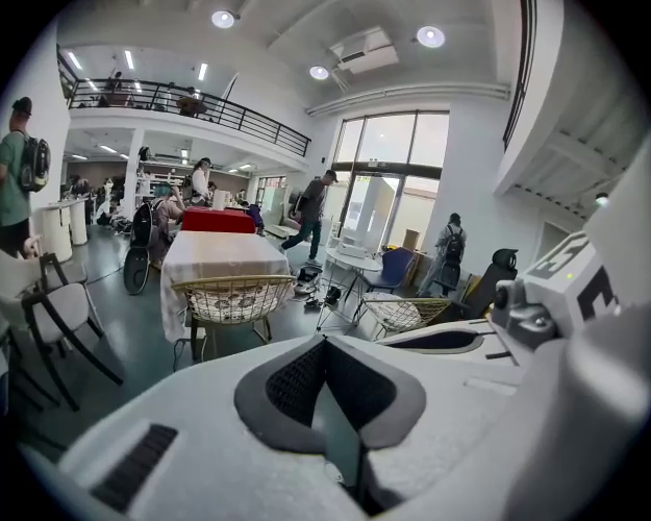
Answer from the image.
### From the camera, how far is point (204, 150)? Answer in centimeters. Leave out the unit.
337.4

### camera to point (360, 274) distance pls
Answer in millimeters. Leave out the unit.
1745

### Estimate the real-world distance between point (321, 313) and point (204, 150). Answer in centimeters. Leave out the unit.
548.8

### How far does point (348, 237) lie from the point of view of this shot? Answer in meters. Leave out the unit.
3.113

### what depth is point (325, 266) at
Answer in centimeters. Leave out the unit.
309.7

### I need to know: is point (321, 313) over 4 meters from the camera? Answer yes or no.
No

